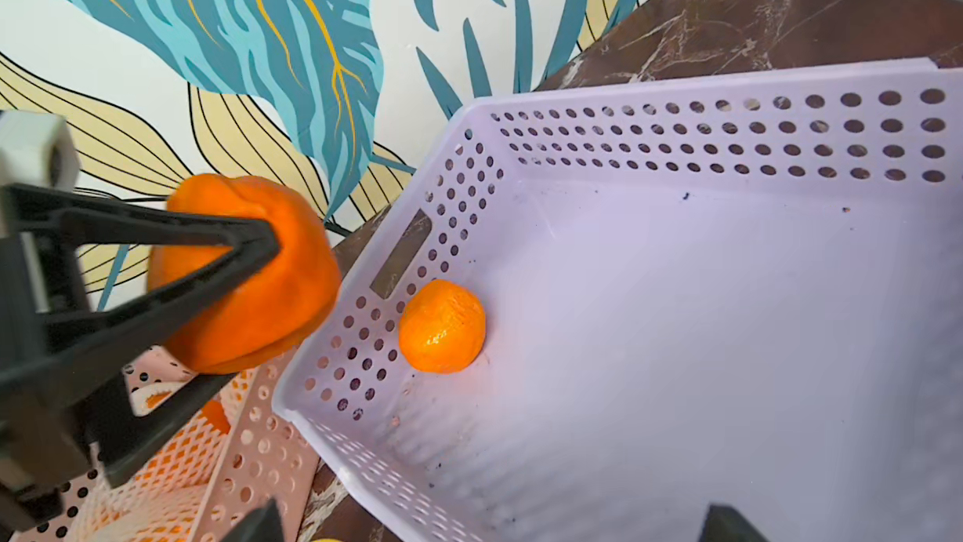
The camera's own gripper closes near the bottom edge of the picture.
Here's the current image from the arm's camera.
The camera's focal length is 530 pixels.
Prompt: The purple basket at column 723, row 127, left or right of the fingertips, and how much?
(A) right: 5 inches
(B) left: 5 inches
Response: A

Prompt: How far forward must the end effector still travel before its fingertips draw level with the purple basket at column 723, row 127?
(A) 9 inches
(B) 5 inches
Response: A

